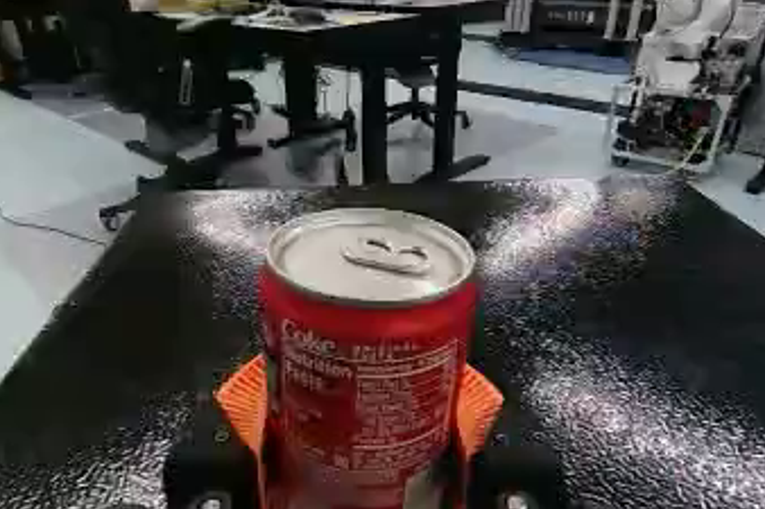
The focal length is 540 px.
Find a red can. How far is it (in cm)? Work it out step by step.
Position in the image: (342, 433)
Endpoints: (268, 393), (456, 393)
Apparent size = 456 - 268 = 188 px
True size ~ 4.9 cm
Depth = focal length * true size / apparent size = 540 * 4.9 / 188 = 14.1 cm
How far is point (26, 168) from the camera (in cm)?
287.2
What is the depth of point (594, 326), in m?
0.297
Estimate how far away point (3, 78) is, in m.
4.682
